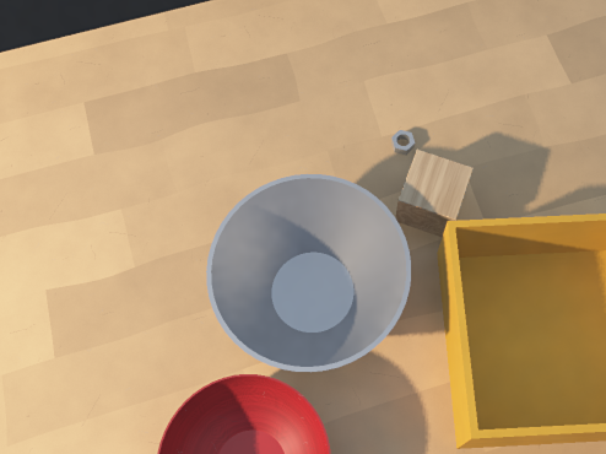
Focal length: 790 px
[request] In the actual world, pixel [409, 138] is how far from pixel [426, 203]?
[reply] 3.6 inches
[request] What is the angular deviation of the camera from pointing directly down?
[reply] 20°
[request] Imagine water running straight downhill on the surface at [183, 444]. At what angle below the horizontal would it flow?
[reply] 52°
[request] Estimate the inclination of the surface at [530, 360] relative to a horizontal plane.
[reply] 0°
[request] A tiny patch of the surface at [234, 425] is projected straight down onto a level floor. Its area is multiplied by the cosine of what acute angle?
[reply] 32°
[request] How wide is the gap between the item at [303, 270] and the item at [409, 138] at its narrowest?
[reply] 3.6 inches
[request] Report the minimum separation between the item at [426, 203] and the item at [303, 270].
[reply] 1.0 inches
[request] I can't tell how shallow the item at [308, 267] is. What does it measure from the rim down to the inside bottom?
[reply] 2.7 inches
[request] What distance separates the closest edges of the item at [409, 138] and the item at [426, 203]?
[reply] 0.7 inches
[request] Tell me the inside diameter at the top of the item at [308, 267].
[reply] 5.9 inches
